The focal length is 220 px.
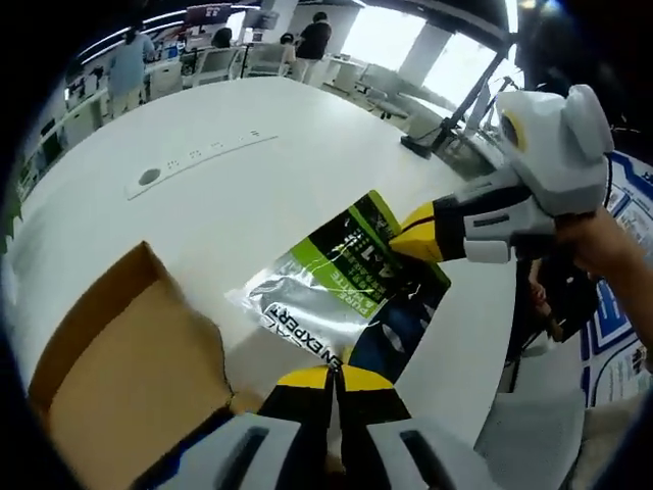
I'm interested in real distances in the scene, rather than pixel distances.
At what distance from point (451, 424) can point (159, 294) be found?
0.33 metres

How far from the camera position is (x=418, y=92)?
8.054 ft

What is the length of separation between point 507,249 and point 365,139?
45.7cm

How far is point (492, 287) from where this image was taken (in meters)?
0.32

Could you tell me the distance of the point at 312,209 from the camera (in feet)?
0.88

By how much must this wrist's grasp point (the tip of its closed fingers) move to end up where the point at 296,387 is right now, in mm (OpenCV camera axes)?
(-14, -1, -47)

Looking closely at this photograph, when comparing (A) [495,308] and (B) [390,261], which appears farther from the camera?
(A) [495,308]

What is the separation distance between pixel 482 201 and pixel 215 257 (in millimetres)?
246

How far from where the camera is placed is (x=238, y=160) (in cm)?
28.1

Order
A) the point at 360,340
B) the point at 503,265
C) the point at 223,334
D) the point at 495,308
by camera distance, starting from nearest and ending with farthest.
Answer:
the point at 360,340 < the point at 223,334 < the point at 495,308 < the point at 503,265

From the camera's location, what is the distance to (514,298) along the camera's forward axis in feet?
1.09

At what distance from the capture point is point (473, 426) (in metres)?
0.18

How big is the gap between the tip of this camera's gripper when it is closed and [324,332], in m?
0.01

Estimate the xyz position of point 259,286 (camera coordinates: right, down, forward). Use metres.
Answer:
(-0.051, 0.013, 0.135)

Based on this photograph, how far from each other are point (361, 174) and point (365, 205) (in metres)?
0.21

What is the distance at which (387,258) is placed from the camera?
0.576 feet

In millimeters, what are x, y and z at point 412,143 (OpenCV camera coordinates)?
(210, -341, 499)

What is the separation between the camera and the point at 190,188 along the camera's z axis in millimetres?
229

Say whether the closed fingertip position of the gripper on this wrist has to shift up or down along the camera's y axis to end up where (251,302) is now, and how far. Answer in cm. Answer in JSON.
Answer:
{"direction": "up", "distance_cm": 2.7}

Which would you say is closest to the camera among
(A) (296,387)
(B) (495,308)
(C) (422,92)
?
(A) (296,387)

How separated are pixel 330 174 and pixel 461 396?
0.37 meters

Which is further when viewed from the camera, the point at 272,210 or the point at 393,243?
the point at 272,210

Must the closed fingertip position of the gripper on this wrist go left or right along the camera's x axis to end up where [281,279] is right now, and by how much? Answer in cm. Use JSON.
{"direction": "left", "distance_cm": 3.5}

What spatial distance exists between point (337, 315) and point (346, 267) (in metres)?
0.04

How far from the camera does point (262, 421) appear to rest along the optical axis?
0.170 feet

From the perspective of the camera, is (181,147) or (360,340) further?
(181,147)

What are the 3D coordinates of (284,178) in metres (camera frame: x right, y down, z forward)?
(-0.076, -0.128, 0.286)
